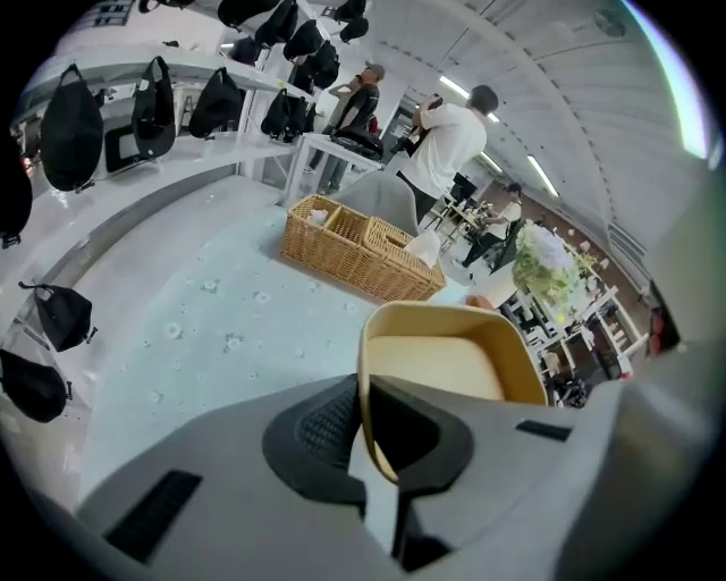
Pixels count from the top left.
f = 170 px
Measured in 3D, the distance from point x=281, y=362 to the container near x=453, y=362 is 19.6 cm.
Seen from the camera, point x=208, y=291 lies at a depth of 19.8 cm.
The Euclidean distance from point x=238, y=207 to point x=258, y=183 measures 54.8 cm.
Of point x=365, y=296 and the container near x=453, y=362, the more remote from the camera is point x=365, y=296.
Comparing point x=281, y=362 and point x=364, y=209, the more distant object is point x=364, y=209.
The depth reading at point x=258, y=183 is 136.5 cm.
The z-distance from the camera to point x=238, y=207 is 104.0 cm.
